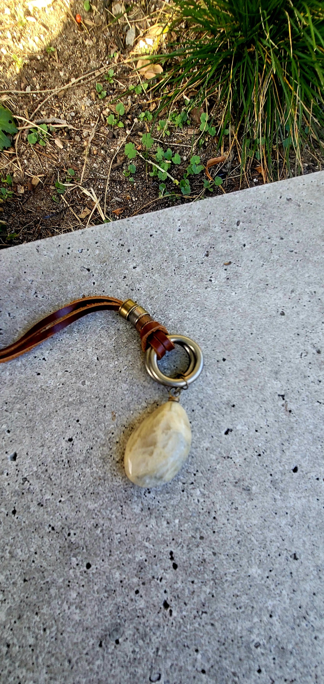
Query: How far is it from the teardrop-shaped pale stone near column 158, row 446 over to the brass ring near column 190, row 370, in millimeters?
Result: 44 mm
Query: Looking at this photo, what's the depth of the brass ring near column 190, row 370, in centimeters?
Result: 22 cm
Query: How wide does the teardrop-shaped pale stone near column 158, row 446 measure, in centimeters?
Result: 3 cm
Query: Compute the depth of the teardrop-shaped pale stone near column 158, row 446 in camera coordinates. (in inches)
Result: 8 in
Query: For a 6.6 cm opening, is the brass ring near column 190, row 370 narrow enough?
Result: yes
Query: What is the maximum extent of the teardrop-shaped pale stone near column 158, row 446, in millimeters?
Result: 43 mm
